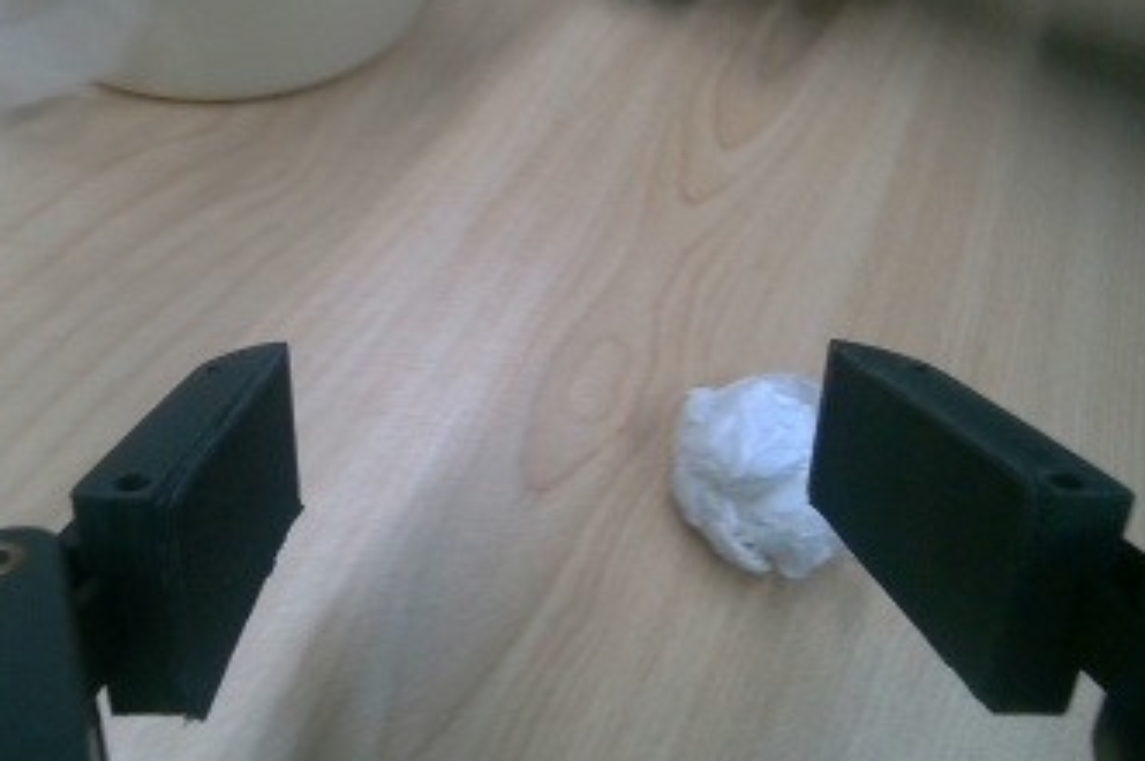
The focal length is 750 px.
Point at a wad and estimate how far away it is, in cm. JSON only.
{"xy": [752, 468], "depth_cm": 13.6}
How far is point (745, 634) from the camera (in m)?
0.140
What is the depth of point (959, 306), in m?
0.197
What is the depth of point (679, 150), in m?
0.218
